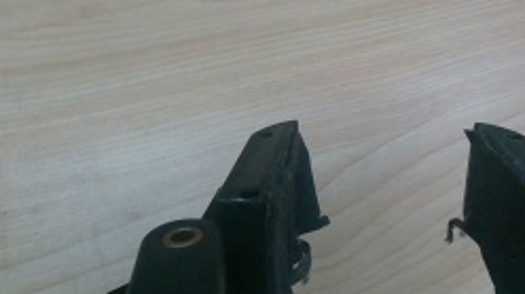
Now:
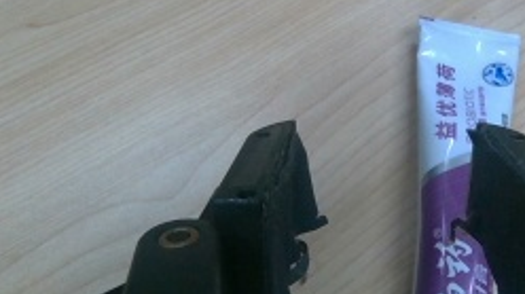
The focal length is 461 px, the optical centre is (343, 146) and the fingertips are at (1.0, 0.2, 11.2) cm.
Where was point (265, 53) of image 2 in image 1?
[423, 78]
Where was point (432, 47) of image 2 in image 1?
out of view
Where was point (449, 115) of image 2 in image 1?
out of view
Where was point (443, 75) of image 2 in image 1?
out of view
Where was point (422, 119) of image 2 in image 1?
out of view
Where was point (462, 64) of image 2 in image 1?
out of view
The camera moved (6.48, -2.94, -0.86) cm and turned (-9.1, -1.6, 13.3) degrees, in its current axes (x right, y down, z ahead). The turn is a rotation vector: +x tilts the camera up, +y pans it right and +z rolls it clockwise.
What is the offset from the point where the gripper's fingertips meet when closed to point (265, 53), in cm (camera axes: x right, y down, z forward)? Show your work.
Match in image 1: (423, 78)
Lens distortion: small
Corrected for the turn = (423, 78) rotated by (9.1, 1.6, -13.3) degrees = (412, -18)
Disparity in x = 412 - 265 = 147 px
Pixels from centre = 412 - 343 = 69 px
Depth = (focal length × move right - pixels from centre × move ahead) / disparity = (461 × 6.48 - 69 × (-0.86)) / 147 = (2987.28 - (-59.34)) / 147 = 3046.62 / 147 = 20.7 cm
Right of the camera = (x - centre x) × depth / focal length = (265 - 343) × 20.7 / 461 = -3.5 cm
Down from the camera = (y - centre y) × depth / focal length = (53 - 146) × 20.7 / 461 = -4.2 cm
From the fingertips = (right, down, depth) - fingertips = (-3.5, -4.2, 20.7) - (1.0, 0.2, 11.2) = (-4.5, -4.4, 9.5) cm
If I closed now, would that point be between the fingertips? no
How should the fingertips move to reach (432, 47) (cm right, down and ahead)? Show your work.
Match in image 1: out of view, so can't triangulate
Depth by eye ≈ 19.4 cm
Right of the camera = (x - centre x) × depth / focal length = (432 - 343) × 19.4 / 461 = 3.7 cm
Down from the camera = (y - centre y) × depth / focal length = (47 - 146) × 19.4 / 461 = -4.2 cm
From the fingertips = (right, down, depth) - fingertips = (3.7, -4.2, 19.4) - (1.0, 0.2, 11.2) = (2.7, -4.4, 8.2) cm
If I closed now, would that point be between the fingertips? no
